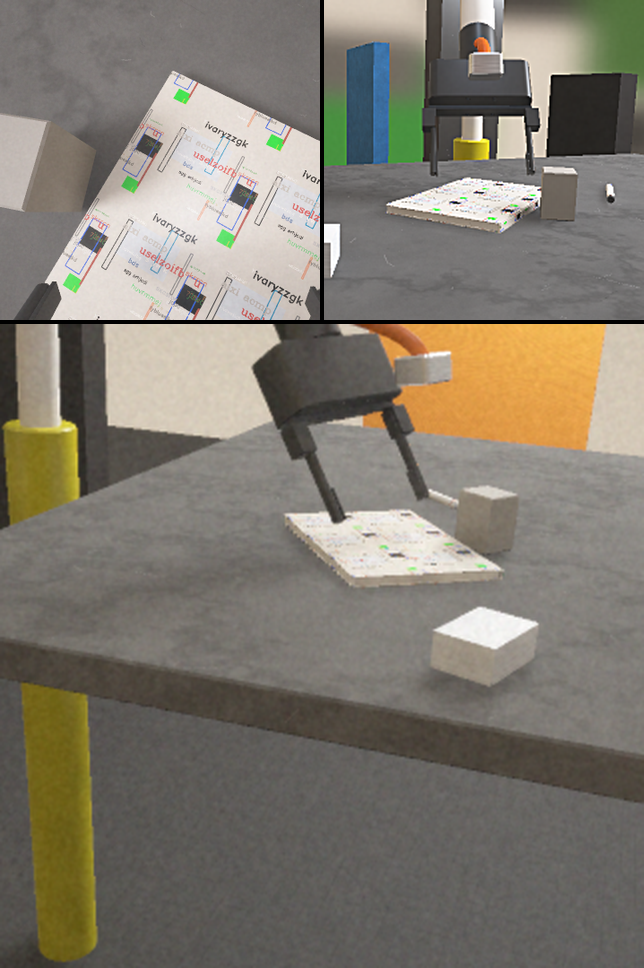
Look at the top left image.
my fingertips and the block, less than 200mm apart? Yep.
